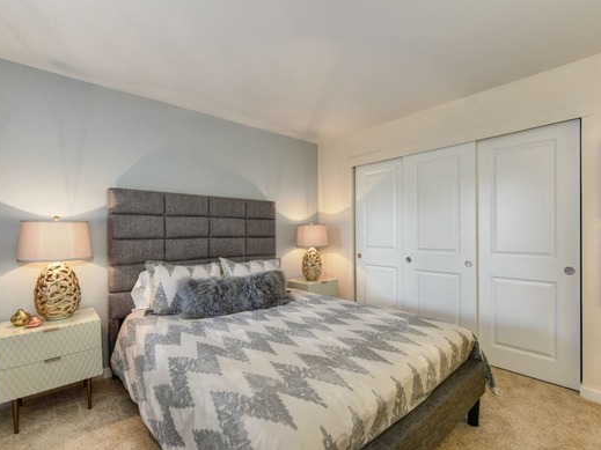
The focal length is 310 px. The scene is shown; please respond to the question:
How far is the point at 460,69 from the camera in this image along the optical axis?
2360 mm

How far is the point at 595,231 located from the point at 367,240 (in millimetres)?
2093

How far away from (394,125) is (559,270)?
2.09 meters

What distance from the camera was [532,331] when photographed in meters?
2.46

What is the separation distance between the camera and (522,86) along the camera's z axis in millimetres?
2488

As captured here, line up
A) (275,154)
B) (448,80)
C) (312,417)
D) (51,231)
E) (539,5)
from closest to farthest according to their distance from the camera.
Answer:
1. (312,417)
2. (539,5)
3. (51,231)
4. (448,80)
5. (275,154)

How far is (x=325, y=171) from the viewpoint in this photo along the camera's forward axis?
13.8 ft

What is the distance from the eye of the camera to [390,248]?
3.51 meters

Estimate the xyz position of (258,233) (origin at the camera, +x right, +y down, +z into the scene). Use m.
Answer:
(-0.46, 0.09, 3.51)

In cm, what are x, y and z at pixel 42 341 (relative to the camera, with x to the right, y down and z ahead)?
(-165, 75, 202)

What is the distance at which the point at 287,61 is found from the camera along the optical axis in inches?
89.1

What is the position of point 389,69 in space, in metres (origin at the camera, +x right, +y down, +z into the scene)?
(0.70, -1.20, 2.36)

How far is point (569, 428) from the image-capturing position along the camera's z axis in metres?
1.83

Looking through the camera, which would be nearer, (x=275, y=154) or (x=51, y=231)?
(x=51, y=231)

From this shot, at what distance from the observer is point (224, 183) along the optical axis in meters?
3.36

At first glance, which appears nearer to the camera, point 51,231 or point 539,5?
point 539,5

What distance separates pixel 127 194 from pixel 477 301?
3262 mm

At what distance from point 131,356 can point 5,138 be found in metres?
1.80

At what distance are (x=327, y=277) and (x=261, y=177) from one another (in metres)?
1.56

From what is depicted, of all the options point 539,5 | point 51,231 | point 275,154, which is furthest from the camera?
point 275,154

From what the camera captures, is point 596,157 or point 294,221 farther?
point 294,221

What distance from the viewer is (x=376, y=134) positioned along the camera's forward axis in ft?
11.8

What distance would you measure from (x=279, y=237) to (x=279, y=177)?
2.46ft
